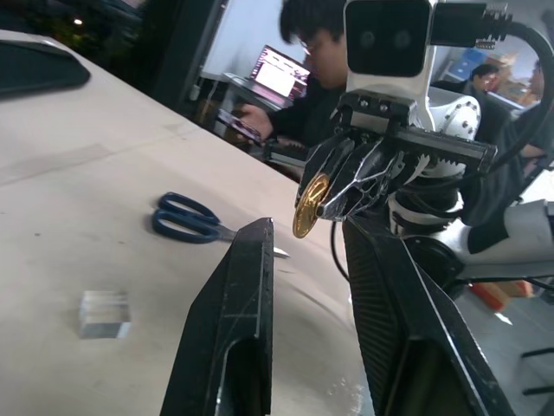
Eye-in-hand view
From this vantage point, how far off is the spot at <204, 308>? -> The spot at <204, 308> sits 6.5 centimetres from the camera.
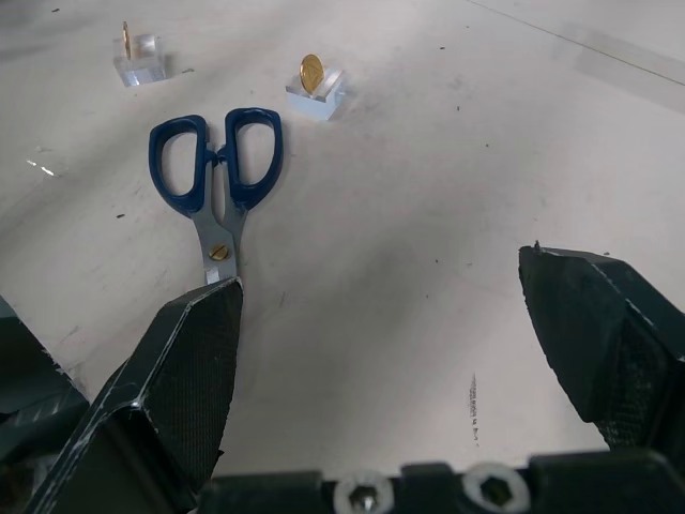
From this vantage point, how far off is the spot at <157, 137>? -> The spot at <157, 137> sits 26.0 centimetres from the camera.
